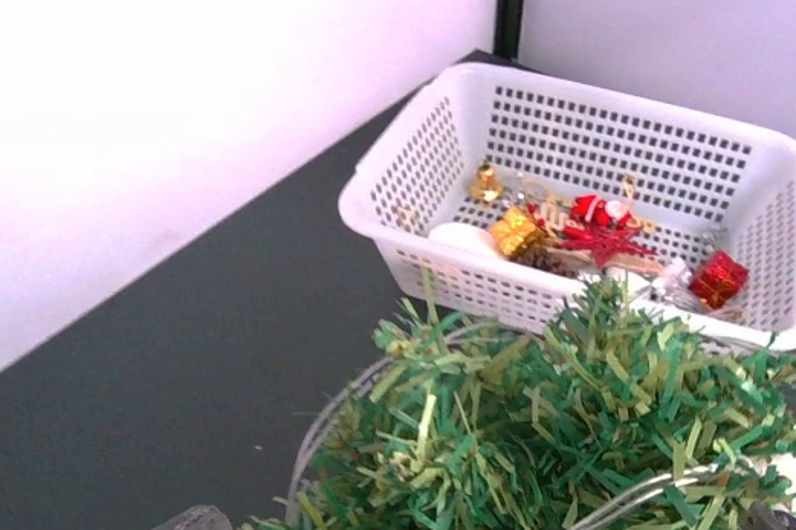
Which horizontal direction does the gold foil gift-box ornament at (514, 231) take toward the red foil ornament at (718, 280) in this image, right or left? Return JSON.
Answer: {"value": "right"}
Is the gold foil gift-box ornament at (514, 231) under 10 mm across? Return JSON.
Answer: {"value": false}
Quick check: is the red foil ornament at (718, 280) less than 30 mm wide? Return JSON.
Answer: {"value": false}
